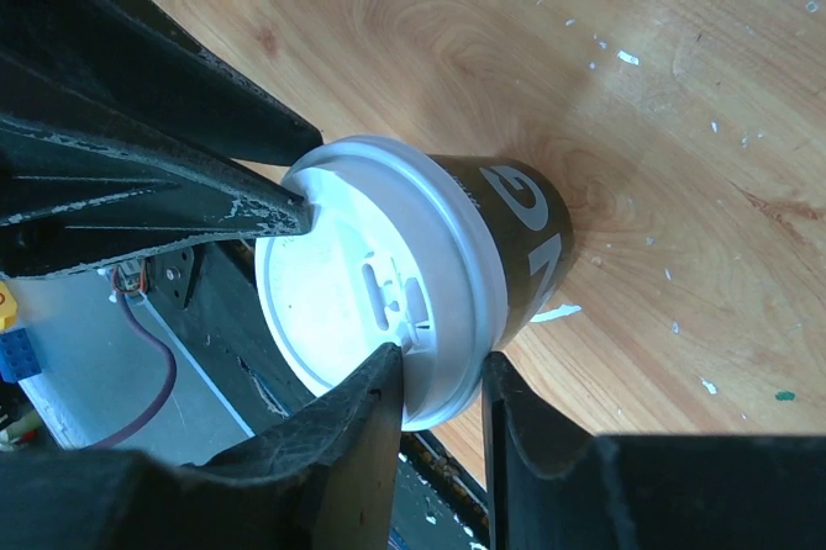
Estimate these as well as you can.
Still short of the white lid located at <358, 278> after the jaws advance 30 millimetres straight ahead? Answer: no
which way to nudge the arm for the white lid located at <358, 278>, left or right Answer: left
